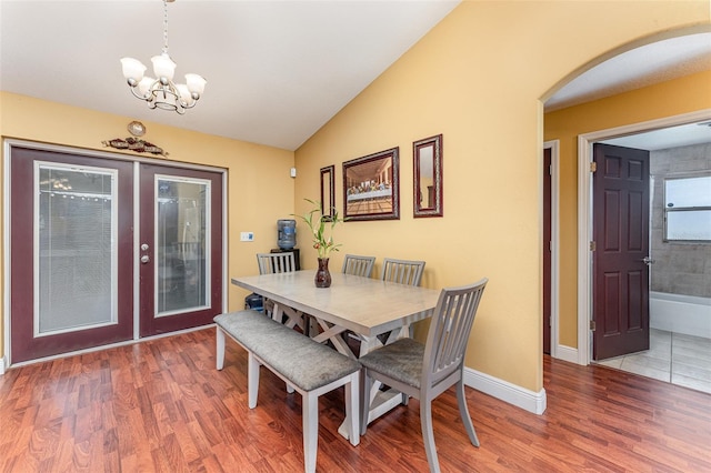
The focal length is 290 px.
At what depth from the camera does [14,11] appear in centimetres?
185

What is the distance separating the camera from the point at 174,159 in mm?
3334

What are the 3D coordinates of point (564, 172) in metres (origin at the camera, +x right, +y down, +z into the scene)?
(2.00, -0.61, 2.78)

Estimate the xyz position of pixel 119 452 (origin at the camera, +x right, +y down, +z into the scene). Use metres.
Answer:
(-1.31, 1.20, 1.62)

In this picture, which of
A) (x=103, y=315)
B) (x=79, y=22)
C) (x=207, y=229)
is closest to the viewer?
(x=79, y=22)

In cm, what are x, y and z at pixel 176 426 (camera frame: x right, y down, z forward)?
(-112, 119, 182)

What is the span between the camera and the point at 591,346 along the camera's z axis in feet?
8.88

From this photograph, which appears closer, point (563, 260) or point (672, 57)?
point (672, 57)

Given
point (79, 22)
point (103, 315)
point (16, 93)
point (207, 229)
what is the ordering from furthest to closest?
point (207, 229) → point (103, 315) → point (16, 93) → point (79, 22)

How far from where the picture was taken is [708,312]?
318 cm

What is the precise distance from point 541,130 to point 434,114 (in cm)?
88

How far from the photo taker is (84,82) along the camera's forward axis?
8.15 feet

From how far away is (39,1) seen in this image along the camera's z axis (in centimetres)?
182

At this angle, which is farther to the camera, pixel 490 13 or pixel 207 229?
pixel 207 229

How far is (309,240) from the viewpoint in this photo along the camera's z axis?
4.12 m

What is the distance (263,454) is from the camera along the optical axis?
63.2 inches

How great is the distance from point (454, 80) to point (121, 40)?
101 inches

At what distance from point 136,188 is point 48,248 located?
0.92 metres

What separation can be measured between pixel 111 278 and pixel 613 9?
460 centimetres

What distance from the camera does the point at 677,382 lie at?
230 centimetres

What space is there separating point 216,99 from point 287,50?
0.97m

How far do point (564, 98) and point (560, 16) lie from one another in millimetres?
995

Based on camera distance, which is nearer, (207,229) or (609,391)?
(609,391)
